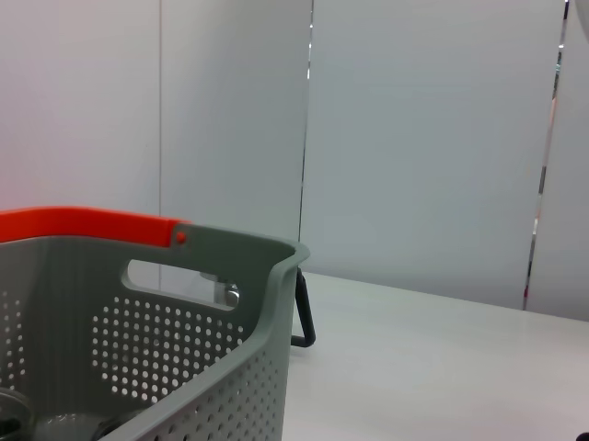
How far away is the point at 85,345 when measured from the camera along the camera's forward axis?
48.5 cm

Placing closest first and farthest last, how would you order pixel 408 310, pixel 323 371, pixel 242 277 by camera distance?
pixel 242 277
pixel 323 371
pixel 408 310

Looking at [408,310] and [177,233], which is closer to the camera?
[177,233]

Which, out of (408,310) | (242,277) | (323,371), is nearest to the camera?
(242,277)

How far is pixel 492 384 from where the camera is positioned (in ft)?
1.993

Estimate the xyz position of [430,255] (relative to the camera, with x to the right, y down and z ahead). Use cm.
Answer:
(23.9, 5.3, 94.3)

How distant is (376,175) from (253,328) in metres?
0.582

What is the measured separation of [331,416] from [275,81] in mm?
535

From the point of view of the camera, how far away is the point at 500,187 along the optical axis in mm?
894

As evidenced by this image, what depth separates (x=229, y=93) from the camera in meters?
0.762

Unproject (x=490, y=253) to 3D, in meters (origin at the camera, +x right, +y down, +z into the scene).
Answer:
(0.328, 0.047, 0.913)

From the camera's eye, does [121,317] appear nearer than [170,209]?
Yes

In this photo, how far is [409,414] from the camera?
1.764ft

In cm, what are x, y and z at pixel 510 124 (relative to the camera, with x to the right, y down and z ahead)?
(34.5, -15.5, 87.7)

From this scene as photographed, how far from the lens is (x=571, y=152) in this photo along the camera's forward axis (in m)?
0.856

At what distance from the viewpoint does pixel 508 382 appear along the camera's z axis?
0.614 metres

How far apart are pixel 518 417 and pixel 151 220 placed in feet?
1.288

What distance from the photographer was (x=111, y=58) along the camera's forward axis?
1.829 ft

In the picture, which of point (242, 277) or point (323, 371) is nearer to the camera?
point (242, 277)

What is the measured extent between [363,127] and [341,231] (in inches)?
7.27

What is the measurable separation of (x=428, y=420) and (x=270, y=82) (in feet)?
1.782

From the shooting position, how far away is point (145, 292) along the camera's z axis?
1.524 ft

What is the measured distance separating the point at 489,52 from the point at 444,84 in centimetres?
7.8
